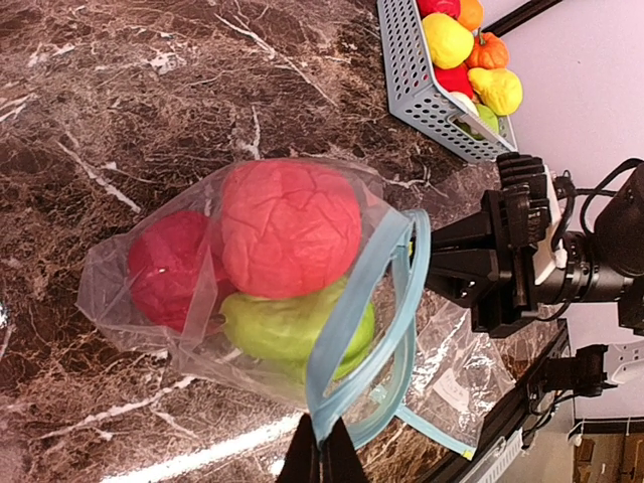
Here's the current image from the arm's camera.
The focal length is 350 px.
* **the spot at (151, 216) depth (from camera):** 8.9in
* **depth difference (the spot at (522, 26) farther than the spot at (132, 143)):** 15.6in
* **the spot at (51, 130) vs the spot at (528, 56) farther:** the spot at (528, 56)
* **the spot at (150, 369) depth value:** 8.0in
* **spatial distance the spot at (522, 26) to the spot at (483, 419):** 33.8in
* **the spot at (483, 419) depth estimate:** 15.4in
